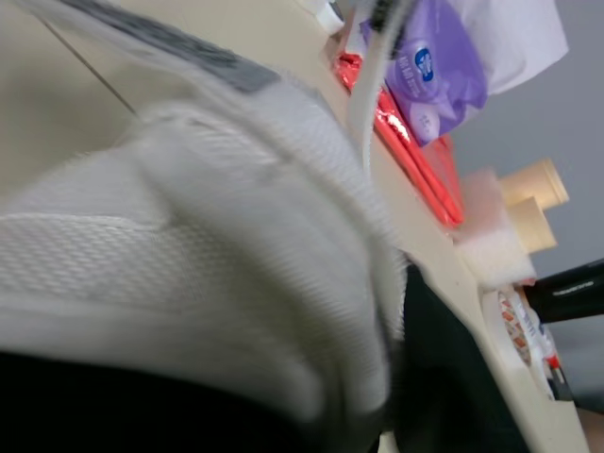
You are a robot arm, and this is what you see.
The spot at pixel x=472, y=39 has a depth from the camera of 0.332 m.
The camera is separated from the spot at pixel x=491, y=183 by 0.426 m.
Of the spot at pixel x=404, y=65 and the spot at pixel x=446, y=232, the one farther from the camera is the spot at pixel x=446, y=232.
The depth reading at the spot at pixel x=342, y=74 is 0.302 m.
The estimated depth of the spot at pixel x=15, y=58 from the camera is 0.102 m.
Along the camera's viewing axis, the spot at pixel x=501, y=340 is 0.369 m out.
